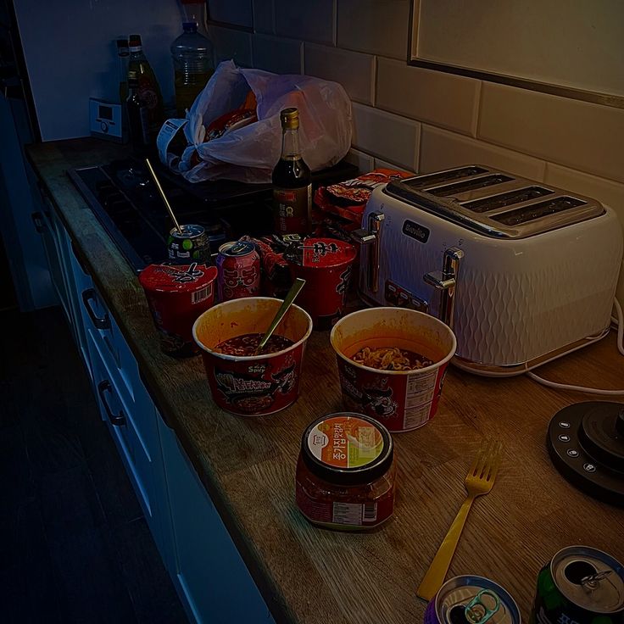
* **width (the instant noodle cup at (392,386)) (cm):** 14.0
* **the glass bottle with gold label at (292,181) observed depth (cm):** 141.9
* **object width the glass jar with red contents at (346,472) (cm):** 9.6
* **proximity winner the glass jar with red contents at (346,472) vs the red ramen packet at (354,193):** glass jar with red contents
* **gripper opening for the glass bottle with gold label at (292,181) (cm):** 5.4
